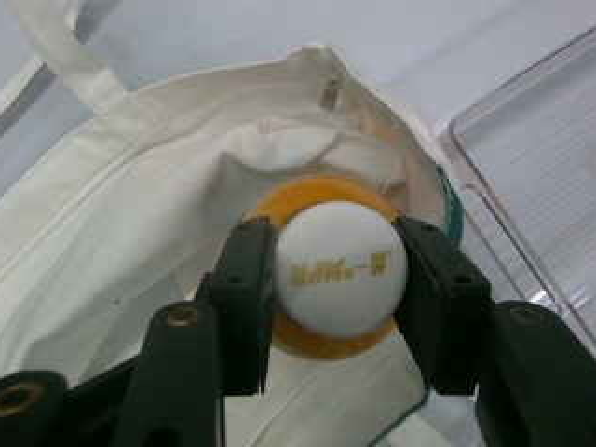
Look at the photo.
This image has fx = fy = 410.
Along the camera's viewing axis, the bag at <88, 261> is 18.6 cm out.
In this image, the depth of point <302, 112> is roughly 22.8 cm.
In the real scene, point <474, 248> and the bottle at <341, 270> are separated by 22.2 cm, point to point.
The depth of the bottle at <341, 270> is 8.9 cm.
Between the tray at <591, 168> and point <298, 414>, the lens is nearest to point <298, 414>.
